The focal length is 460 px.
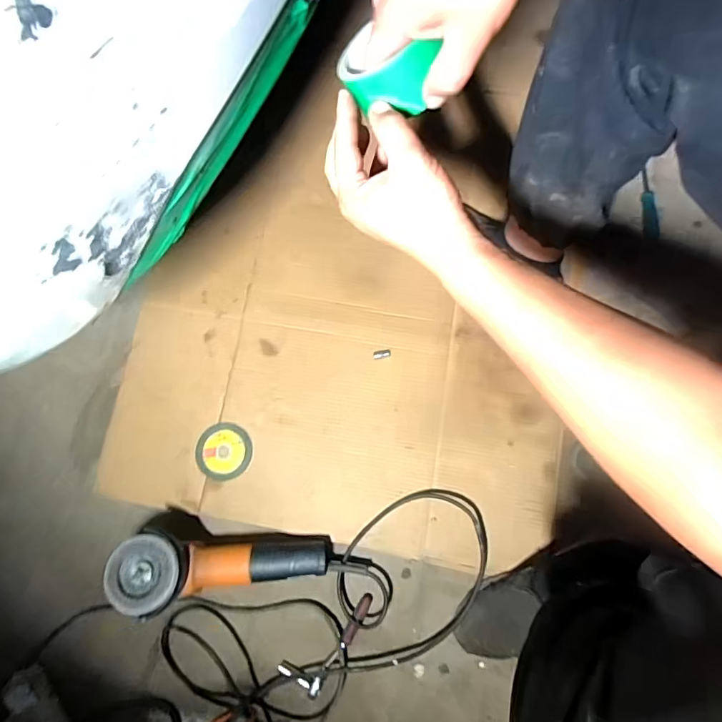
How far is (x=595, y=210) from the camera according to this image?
502 mm

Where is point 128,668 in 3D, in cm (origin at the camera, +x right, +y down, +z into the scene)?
(-33.2, 43.9, 66.3)

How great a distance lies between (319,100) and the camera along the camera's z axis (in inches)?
32.41

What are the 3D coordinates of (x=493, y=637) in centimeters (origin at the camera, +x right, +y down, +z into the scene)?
(18.0, 37.5, 63.1)

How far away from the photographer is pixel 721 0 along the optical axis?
0.923ft

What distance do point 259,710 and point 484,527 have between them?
1.286ft

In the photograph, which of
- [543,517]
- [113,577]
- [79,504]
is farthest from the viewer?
[79,504]

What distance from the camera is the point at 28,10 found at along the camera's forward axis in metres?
0.249

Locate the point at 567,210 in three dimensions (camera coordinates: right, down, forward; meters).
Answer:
(0.231, -0.168, 0.518)

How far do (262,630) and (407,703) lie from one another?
0.223 meters

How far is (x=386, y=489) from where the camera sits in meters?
0.701

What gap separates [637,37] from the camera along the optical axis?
0.323m

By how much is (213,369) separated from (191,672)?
43.2 cm

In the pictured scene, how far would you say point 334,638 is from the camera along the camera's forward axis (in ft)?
2.157

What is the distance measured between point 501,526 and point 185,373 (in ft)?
1.760

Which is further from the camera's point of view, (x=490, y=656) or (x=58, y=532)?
(x=58, y=532)

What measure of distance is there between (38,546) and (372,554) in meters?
0.510

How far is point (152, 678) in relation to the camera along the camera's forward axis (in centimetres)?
65.7

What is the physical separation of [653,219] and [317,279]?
1.886ft

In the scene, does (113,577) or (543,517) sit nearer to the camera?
(113,577)

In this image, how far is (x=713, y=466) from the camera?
243 millimetres

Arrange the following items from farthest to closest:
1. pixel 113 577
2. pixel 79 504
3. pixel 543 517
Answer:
pixel 79 504 > pixel 543 517 > pixel 113 577
